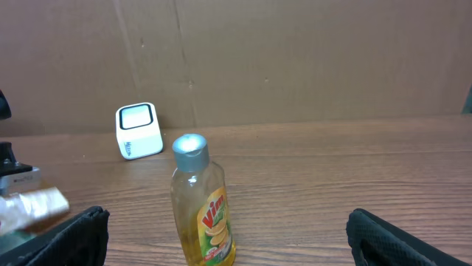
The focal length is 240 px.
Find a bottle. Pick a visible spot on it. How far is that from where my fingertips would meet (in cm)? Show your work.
Where the fingertips would meet: at (233, 220), depth ~ 9.5 cm
Bottle: at (200, 207), depth ~ 22.6 cm
Forward = object depth - fingertip depth = 22.6 - 9.5 = 13.1 cm
Right of the fingertips ~ -3.1 cm
Down from the fingertips ~ 3.6 cm
Distance = sqrt(forward**2 + right**2 + down**2) = sqrt(13.1**2 + (-3.1)**2 + 3.6**2) = 13.9 cm
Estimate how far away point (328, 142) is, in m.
0.512
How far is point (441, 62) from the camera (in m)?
0.526
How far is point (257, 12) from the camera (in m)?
0.520
